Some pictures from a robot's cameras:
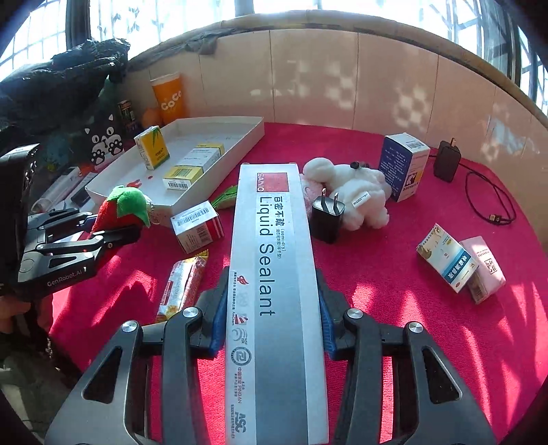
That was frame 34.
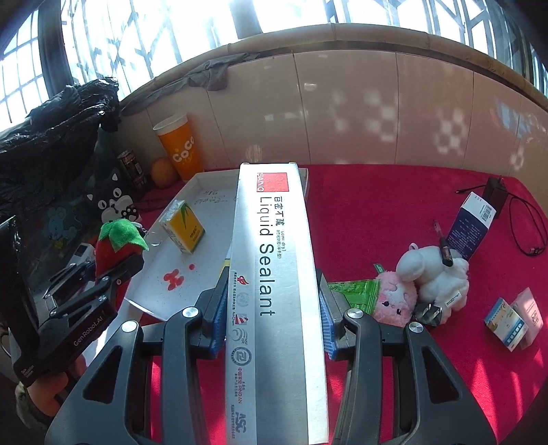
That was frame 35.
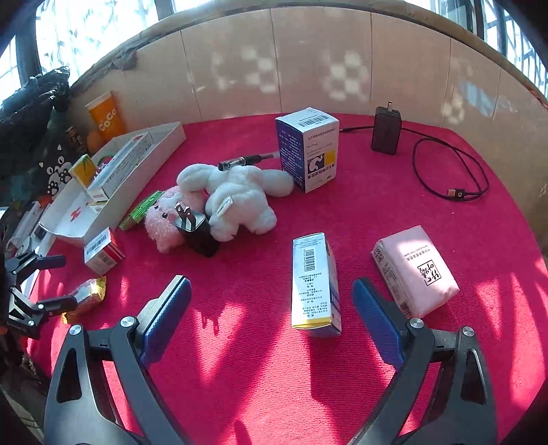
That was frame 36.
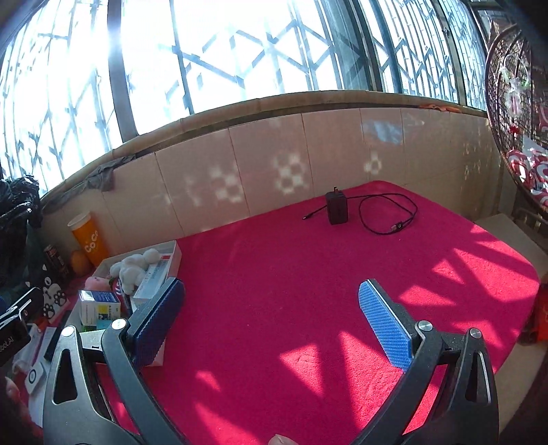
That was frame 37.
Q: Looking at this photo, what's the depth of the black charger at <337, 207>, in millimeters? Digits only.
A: 442
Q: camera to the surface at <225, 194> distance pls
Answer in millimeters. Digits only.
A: 548
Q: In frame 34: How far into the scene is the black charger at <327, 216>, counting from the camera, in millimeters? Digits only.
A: 194
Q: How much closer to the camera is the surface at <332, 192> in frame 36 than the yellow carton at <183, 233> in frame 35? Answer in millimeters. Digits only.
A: 63
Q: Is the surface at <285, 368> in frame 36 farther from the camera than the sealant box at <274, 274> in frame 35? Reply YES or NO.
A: YES
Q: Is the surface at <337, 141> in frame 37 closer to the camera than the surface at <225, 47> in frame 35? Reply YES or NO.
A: NO
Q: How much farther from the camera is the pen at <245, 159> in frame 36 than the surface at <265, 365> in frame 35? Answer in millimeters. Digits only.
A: 136
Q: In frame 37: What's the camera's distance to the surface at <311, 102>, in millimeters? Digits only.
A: 538
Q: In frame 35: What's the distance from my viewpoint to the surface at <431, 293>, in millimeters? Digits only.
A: 166
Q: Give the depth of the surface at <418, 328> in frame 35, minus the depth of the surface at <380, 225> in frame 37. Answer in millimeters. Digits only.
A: -355
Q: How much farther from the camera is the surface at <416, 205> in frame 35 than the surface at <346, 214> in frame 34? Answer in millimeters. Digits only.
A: 103
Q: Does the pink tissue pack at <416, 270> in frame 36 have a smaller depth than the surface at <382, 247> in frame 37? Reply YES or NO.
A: YES
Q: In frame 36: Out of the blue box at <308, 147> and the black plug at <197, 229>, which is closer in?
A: black plug
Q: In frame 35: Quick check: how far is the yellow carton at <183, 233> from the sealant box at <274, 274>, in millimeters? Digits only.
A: 241
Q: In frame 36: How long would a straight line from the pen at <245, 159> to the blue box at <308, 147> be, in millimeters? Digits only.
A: 65
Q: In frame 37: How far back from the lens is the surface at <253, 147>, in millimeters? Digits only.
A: 517
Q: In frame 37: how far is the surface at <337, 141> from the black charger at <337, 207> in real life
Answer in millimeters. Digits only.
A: 242
